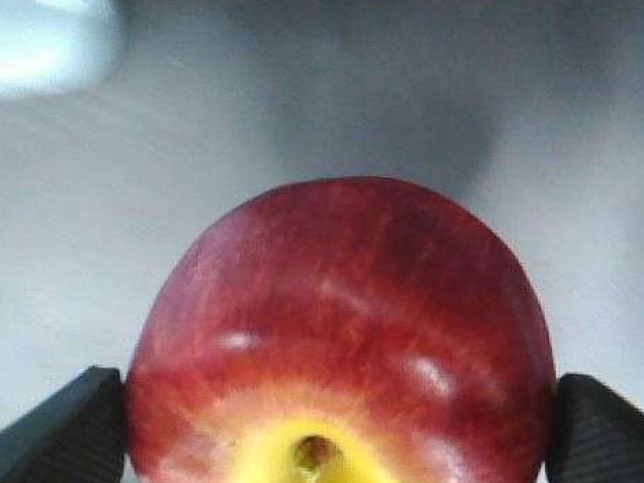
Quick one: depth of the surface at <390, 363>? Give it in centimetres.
9.9 centimetres
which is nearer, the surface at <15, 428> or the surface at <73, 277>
the surface at <15, 428>
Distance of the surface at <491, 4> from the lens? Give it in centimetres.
23.7 centimetres
